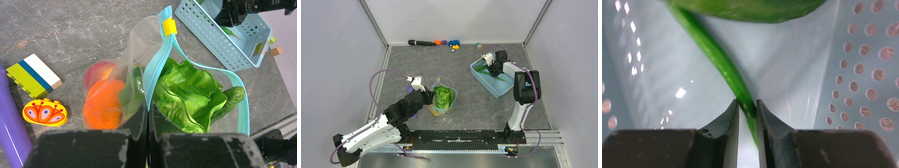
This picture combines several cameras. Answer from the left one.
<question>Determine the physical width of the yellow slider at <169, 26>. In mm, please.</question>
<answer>11</answer>
